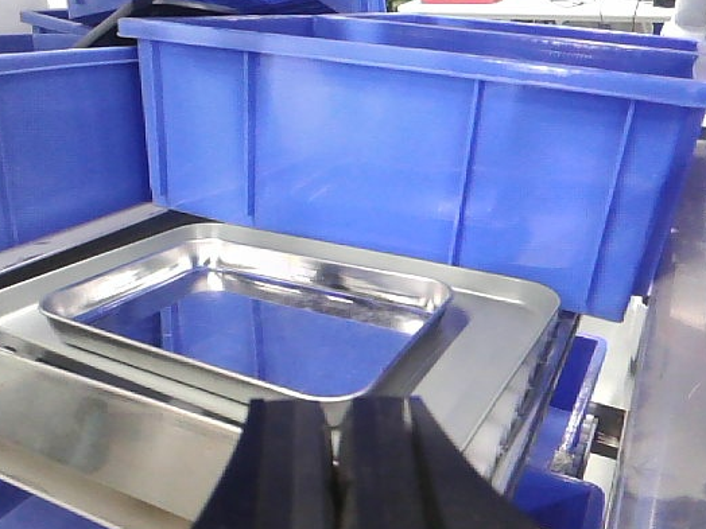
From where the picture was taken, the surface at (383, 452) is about 9.5 centimetres away.
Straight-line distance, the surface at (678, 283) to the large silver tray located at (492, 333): 14.8 centimetres.
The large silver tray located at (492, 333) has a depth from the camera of 44.7 centimetres.
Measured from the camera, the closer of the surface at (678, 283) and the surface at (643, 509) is the surface at (643, 509).
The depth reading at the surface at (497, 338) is 44.2 centimetres.
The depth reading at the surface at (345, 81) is 51.1 centimetres.
